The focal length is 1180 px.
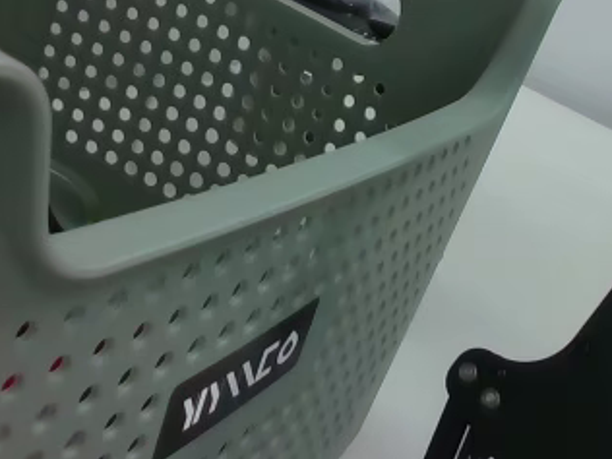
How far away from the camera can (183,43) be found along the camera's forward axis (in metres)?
0.459

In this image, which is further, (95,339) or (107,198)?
(107,198)

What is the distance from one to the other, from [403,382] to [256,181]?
0.270m

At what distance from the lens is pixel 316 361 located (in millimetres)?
303

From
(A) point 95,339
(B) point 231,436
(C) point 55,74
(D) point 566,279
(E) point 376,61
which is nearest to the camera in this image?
(A) point 95,339

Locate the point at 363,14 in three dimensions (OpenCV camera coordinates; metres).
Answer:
(0.025, -0.093, 0.508)

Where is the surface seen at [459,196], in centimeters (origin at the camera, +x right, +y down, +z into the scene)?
(4.7, -1.0, 36.2)

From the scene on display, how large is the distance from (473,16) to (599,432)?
0.160 m

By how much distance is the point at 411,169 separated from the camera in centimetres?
29.3

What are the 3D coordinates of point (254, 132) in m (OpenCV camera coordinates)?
(-0.020, -0.037, 0.454)

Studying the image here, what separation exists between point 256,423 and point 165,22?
0.728ft

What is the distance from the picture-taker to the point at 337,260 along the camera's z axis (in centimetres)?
27.8

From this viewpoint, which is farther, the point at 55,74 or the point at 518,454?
the point at 55,74

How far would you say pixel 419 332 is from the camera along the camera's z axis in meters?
0.516

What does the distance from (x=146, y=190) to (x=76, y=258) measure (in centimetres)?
30.8

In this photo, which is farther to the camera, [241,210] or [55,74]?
[55,74]

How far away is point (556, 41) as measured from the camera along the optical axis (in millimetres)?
953

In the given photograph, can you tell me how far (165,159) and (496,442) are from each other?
0.698 feet

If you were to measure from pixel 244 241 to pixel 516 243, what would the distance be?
43.5 centimetres

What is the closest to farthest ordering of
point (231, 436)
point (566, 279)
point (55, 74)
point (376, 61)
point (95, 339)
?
point (95, 339)
point (231, 436)
point (376, 61)
point (55, 74)
point (566, 279)

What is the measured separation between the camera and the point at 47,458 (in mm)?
206

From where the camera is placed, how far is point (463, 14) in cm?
40.0

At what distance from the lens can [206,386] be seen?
0.806 ft
